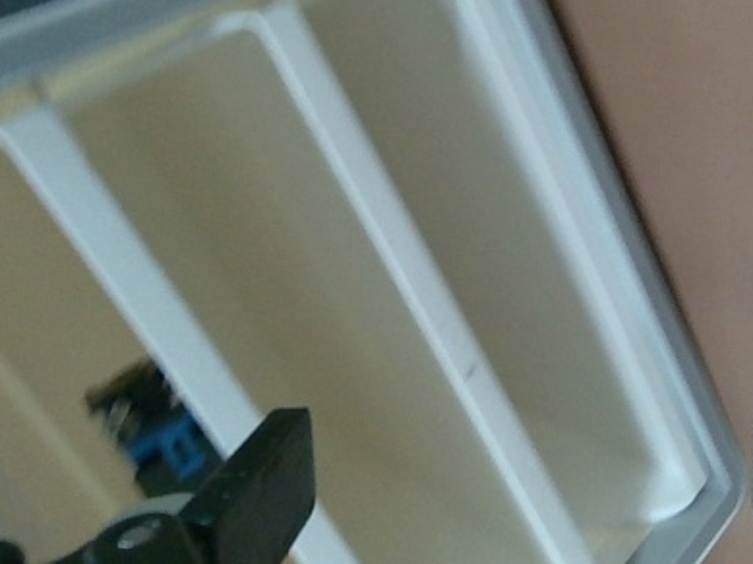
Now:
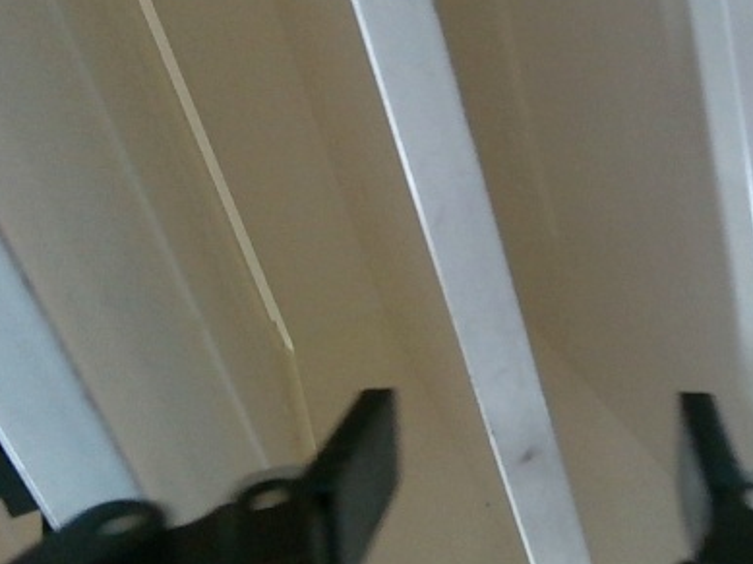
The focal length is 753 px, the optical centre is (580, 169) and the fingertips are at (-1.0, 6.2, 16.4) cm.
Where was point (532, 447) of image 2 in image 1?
[474, 366]
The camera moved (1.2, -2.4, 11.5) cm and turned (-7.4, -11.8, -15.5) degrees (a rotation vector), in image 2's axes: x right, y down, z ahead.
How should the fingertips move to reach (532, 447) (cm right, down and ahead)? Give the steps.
Same point in image 1: (474, 366)
Lens distortion: small
Corrected for the turn = (474, 366) rotated by (7.4, 11.8, 15.5) degrees = (595, 250)
Shift in y = 250 − 447 = -197 px
Pixels from centre = 250 − 169 = 81 px
Depth = (focal length × move down − pixels from centre × move ahead) ÷ shift = (753 × (-2.4) − 81 × 11.5) ÷ (-197) = (-1807.2 − 931.5) ÷ (-197) = -2738.7 ÷ (-197) = 13.9 cm
Right of the camera = (x − centre x) × depth ÷ focal length = (532 − 580) × 13.9 ÷ 753 = -0.9 cm
Down from the camera = (y − centre y) × depth ÷ focal length = (447 − 169) × 13.9 ÷ 753 = 5.1 cm
Offset = (right, down, depth) − fingertips = (-0.9, 5.1, 13.9) − (-1.0, 6.2, 16.4) = (0.1, -1.1, -2.5) cm
Between the fingers? maybe
